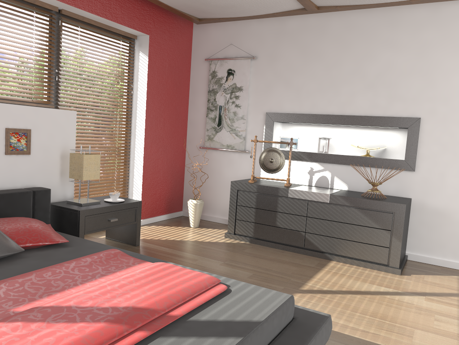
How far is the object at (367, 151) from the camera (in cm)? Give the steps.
Opposite edges: (351, 145), (386, 147)
True span ≈ 36.5 cm
Apparent span = sqrt((386 - 351)^2 + (147 - 145)^2) = 35 px
Focal length ≈ 400 px
Distance = focal length * true span / apparent span = 400 * 36.5 / 35 = 417.1 cm
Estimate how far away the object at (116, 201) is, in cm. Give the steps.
Opposite edges: (103, 200), (124, 200)
True span ≈ 18.6 cm
Apparent span = 124 - 103 = 21 px
Distance = focal length * true span / apparent span = 400 * 18.6 / 21 = 354.3 cm
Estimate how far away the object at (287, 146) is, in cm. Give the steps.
Opposite edges: (279, 145), (297, 145)
True span ≈ 20.8 cm
Apparent span = 297 - 279 = 18 px
Distance = focal length * true span / apparent span = 400 * 20.8 / 18 = 462.2 cm
